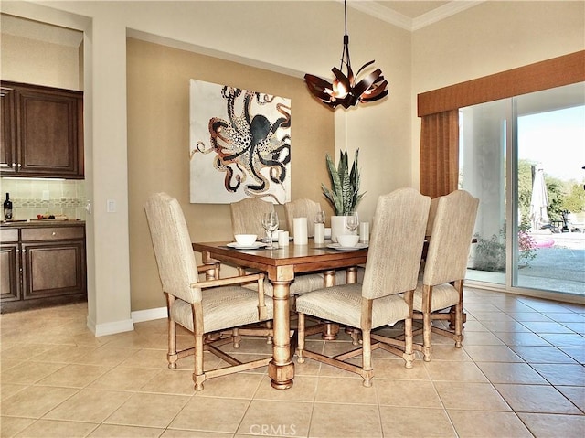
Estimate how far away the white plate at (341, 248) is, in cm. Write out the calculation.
Endpoints: (326, 247), (368, 246)
True span ≈ 26.2 cm
Span in the image = sqrt((368 - 326)^2 + (247 - 246)^2) = 42 px
Focal length ≈ 410 px
Depth = focal length * true span / span in the image = 410 * 26.2 / 42 = 255.8 cm
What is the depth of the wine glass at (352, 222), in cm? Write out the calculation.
Endpoints: (353, 211), (353, 234)
True span ≈ 14.1 cm
Span in the image = 234 - 211 = 23 px
Depth = focal length * true span / span in the image = 410 * 14.1 / 23 = 251.3 cm
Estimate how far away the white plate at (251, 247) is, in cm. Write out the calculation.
Endpoints: (226, 245), (267, 245)
True span ≈ 26.2 cm
Span in the image = 267 - 226 = 41 px
Depth = focal length * true span / span in the image = 410 * 26.2 / 41 = 262.0 cm
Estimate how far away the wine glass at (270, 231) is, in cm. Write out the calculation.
Endpoints: (267, 212), (272, 248)
True span ≈ 24.6 cm
Span in the image = sqrt((272 - 267)^2 + (248 - 212)^2) = 36 px
Depth = focal length * true span / span in the image = 410 * 24.6 / 36 = 280.2 cm
